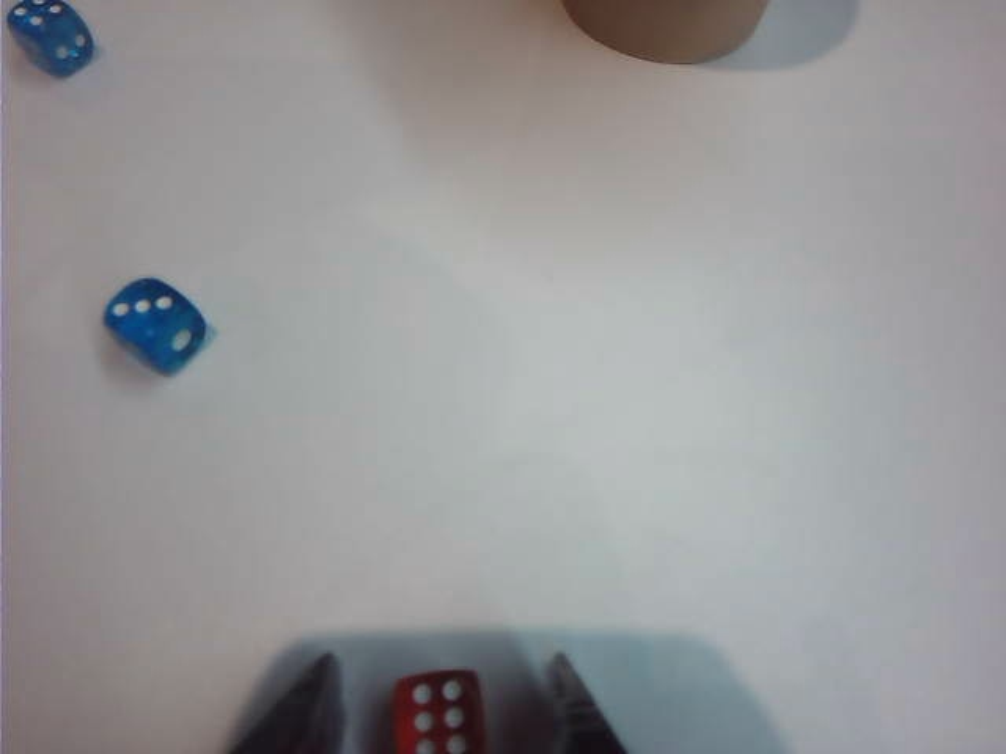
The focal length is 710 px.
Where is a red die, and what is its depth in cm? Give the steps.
Position in the image: (437, 706)
Endpoints: (393, 711), (481, 711)
Size in pixels = 481 - 393 = 88 px
Physical size ~ 1.2 cm
Distance from the camera = focal length * physical size / size in pixels = 710 * 1.2 / 88 = 9.7 cm
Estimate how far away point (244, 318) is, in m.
0.133
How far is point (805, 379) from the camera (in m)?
0.135
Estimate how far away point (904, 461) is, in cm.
12.9
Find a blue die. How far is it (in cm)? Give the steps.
Position in the image: (148, 314)
Endpoints: (130, 349), (183, 296)
Size in pixels = sqrt((183 - 130)**2 + (349 - 296)**2) = 75 px
Physical size ~ 1.2 cm
Distance from the camera = focal length * physical size / size in pixels = 710 * 1.2 / 75 = 11.4 cm
